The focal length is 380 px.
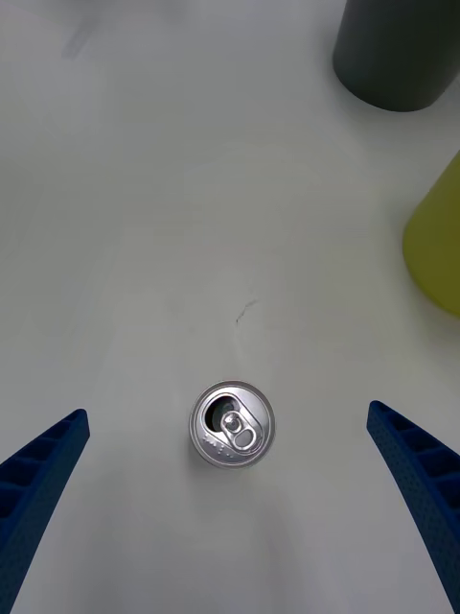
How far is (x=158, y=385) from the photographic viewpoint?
1.057ft

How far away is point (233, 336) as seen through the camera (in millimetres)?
345

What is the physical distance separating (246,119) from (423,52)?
20.0 cm

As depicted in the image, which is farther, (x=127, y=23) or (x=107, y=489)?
(x=127, y=23)

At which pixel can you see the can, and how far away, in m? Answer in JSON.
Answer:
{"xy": [231, 426], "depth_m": 0.223}

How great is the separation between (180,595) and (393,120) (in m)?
0.544

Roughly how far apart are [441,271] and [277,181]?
19.1 cm

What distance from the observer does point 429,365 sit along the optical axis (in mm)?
357

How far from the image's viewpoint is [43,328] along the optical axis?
1.078 feet

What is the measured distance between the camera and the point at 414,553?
0.984 ft

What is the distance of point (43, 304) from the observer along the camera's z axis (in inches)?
13.22

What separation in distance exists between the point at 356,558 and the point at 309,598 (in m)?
0.047

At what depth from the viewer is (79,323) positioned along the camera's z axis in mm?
333

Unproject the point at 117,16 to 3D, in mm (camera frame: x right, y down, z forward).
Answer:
(-139, -376, 477)

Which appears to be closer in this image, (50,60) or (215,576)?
(215,576)

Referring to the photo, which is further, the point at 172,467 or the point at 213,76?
the point at 213,76

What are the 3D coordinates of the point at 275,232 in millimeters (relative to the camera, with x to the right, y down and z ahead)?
(51, -80, 391)

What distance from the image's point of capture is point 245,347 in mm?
343
